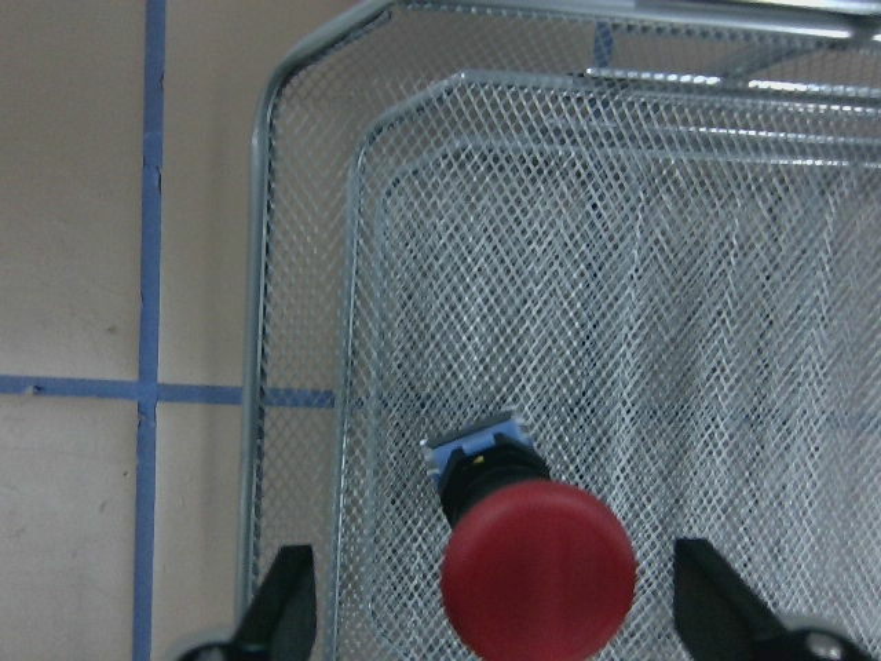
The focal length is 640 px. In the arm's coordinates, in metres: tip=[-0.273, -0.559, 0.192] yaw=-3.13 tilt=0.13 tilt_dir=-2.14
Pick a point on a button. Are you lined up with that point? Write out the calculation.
Button: pixel (541, 566)
Where the gripper would land: (490, 561)
Error right in the image ≈ 0.004 m
Error up in the image ≈ 0.012 m
Image right, in the arm's axes = (cos(yaw), sin(yaw)) = (cos(-3.13), sin(-3.13)) = (-1.000, -0.012)
Image up, in the arm's axes = (-sin(yaw), cos(yaw)) = (0.012, -1.000)
Move = error right × image right + error up × image up = 0.004 × (-1.000, -0.012) + 0.012 × (0.012, -1.000) = (-0.004, -0.012) m
New position = tip + move = (-0.273, -0.559) + (-0.004, -0.012) = (-0.277, -0.571) m
Distance to move = √((-0.004)² + (-0.012)²) = 0.013 m
Lined up (within 0.02 m)? 0.013 < 0.02, so yes
